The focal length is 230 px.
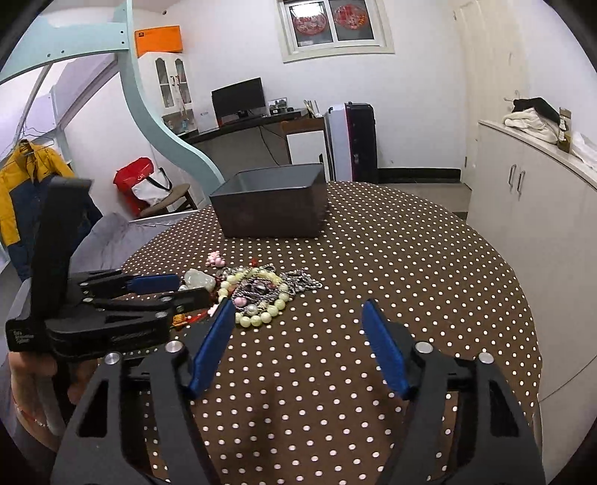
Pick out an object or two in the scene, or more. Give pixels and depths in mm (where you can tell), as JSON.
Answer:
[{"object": "cream bead bracelet", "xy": [258, 295]}, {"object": "monitor", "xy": [238, 97], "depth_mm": 1765}]

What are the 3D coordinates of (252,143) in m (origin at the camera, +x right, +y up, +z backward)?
(-0.462, 1.008, -2.145)

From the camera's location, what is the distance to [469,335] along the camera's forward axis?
0.136 metres

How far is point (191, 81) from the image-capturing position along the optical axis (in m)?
1.745

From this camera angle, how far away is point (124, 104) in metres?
1.265

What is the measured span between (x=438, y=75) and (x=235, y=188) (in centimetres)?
227.7

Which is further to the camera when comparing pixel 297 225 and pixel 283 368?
pixel 297 225

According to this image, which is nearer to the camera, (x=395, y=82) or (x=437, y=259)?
(x=437, y=259)

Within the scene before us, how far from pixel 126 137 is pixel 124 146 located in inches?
3.46

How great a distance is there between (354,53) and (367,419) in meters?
2.326

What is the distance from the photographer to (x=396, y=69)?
1483mm

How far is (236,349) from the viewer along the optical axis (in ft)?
0.569

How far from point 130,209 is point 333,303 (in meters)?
1.911

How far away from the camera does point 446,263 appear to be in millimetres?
204

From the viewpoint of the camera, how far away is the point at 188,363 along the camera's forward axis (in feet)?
0.214

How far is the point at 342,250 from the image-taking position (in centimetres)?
25.5

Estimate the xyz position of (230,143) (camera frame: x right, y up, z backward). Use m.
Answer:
(-0.705, 1.047, -2.167)

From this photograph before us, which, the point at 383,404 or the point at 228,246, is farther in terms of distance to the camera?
the point at 228,246
